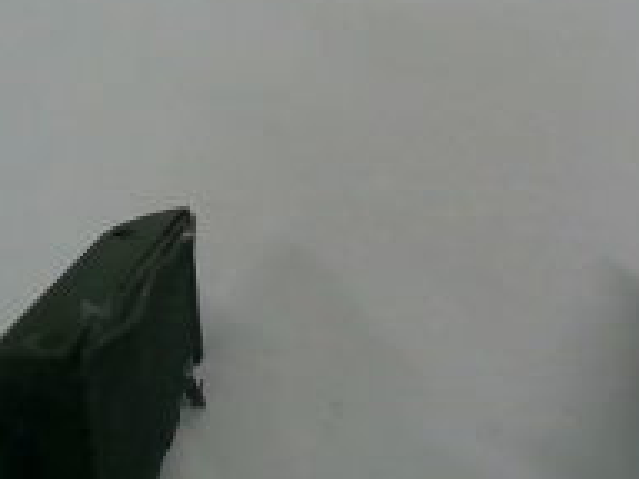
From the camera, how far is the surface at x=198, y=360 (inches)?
approximately 3.7 inches
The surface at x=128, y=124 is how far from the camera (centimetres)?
approximately 12.9 centimetres
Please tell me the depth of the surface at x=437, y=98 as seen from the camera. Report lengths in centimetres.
approximately 12.8 centimetres
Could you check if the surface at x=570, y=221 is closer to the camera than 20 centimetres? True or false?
true
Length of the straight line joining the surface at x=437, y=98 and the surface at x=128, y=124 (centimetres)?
approximately 5.5 centimetres
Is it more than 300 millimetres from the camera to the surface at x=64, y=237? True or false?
false
